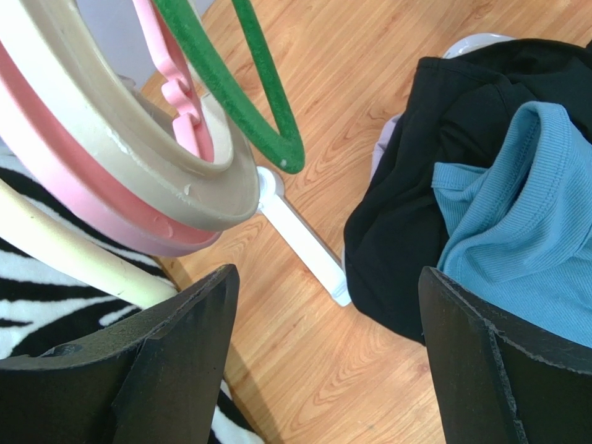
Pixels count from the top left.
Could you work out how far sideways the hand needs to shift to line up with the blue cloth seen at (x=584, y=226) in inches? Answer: 6.0 inches to the right
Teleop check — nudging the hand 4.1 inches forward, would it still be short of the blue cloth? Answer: No
